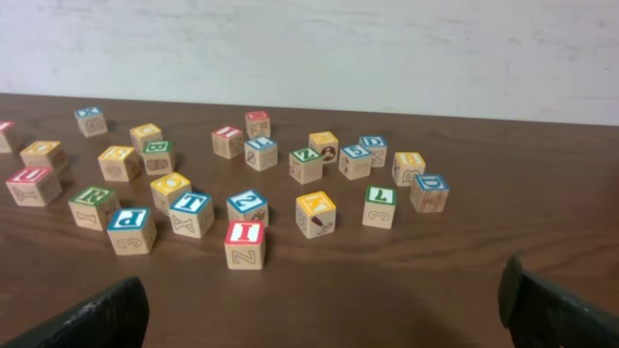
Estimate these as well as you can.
Between pixel (79,42) and pixel (115,337), the one more in the foreground is pixel (115,337).
Between pixel (466,343) and pixel (103,85), the one more in the foreground is pixel (466,343).
Pixel (248,26) is at a depth of 0.55 m.
The vector from pixel (248,26) to pixel (103,85) has a length of 0.28 m.
From the look of it, pixel (160,86) is 0.61 m from the camera.
Pixel (148,106) appears at a camera distance of 0.60 m.
Pixel (115,337) lies at a distance from pixel (466,343) of about 0.25 m.
